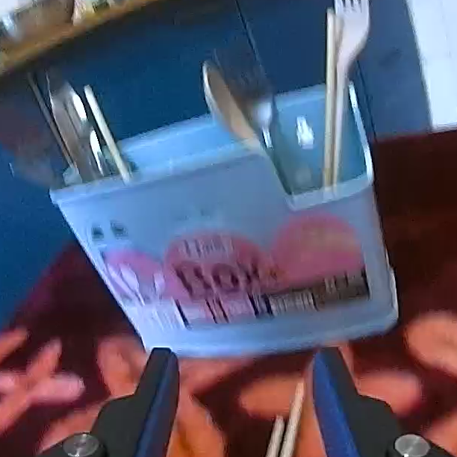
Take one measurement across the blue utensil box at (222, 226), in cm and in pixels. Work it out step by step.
Actual size ≈ 16.1 cm
Opposite edges: (197, 118), (253, 353)
Apparent size = √((253 − 197)² + (353 − 118)²) = 242 px
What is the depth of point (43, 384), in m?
0.329
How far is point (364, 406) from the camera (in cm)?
9.4
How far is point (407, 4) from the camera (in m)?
1.339
